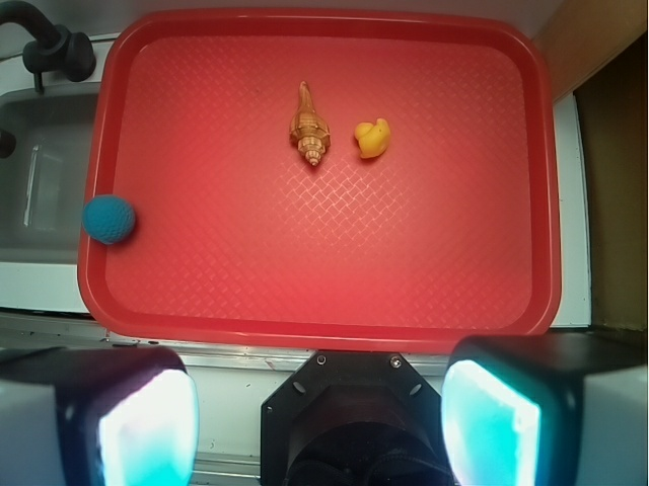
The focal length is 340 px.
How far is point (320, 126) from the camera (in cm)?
31.0
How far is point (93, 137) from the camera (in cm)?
31.5
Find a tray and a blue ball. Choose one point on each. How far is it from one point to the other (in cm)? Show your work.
Tray: at (326, 304), depth ≈ 30.9 cm
Blue ball: at (110, 218), depth ≈ 29.4 cm
Difference across the image ≈ 21.0 cm
Depth difference = 30.9 − 29.4 = 1.5 cm
Straight-line distance = √(difference across the image² + depth difference²) = √(21.0² + 1.5²) = 21.1 cm
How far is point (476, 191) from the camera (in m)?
0.32
